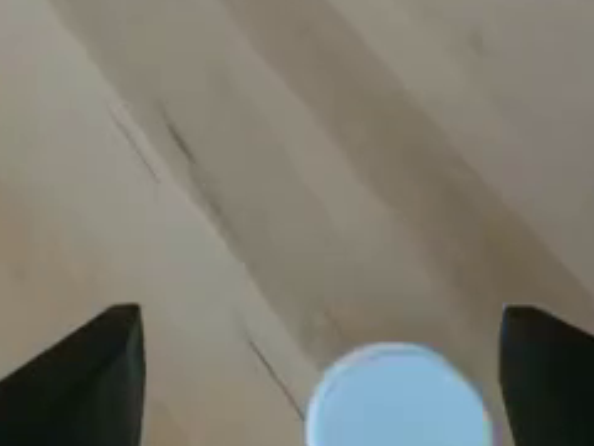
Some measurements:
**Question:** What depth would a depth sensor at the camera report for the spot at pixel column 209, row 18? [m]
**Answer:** 0.255 metres

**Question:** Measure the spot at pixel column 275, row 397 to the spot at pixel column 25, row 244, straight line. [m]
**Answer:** 0.091 metres

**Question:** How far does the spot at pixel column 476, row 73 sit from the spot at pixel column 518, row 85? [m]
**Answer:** 0.013 metres

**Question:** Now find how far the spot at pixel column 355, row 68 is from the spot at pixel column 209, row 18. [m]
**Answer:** 0.049 metres

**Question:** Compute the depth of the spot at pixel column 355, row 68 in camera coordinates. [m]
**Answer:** 0.252 metres

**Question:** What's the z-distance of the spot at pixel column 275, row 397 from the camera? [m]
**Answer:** 0.239 metres

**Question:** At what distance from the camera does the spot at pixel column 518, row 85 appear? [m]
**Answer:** 0.250 metres

